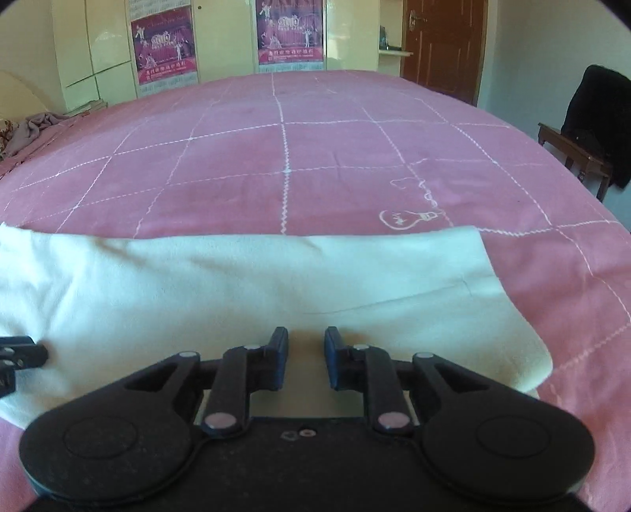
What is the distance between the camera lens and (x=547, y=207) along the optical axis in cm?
26.5

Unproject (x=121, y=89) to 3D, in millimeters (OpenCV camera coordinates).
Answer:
(-1177, -1116, 1299)

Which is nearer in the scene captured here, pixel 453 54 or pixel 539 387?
pixel 539 387

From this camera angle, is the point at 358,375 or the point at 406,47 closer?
the point at 358,375

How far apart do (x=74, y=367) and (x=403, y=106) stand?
2.087 feet

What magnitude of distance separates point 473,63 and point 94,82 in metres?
2.926

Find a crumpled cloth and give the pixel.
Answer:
[35, 126]

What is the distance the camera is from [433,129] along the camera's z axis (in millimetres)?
416

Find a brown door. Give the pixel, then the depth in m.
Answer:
(441, 43), 1.689 m

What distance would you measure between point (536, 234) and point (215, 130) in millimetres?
473

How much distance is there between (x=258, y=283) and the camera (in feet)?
0.603

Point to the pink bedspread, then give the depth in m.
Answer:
(284, 149), 0.364 m

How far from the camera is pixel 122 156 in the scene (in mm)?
397

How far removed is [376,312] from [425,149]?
0.992 ft

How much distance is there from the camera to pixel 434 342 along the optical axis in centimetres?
13.8

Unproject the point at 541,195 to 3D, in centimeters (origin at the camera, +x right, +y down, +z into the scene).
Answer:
(29.9, -9.5, 28.5)

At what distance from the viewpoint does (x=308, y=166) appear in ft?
1.087

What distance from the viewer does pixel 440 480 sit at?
1.52 inches

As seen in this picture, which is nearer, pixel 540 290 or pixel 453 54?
pixel 540 290

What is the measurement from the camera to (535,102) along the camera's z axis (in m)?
1.484
